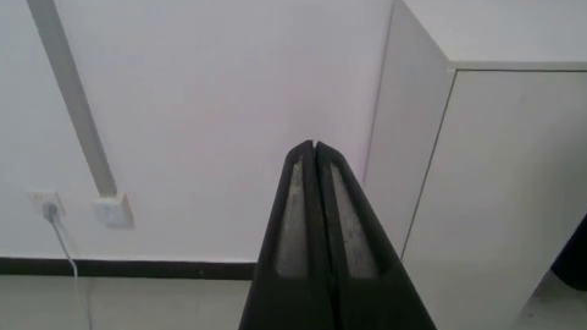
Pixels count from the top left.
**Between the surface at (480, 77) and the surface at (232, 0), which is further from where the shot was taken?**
The surface at (232, 0)

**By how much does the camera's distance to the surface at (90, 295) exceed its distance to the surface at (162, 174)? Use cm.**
19.3 centimetres

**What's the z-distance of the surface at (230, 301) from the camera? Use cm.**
110.3 centimetres

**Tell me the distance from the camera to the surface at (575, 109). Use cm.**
48.0 centimetres

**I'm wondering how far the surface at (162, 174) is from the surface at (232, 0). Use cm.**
42.9 centimetres

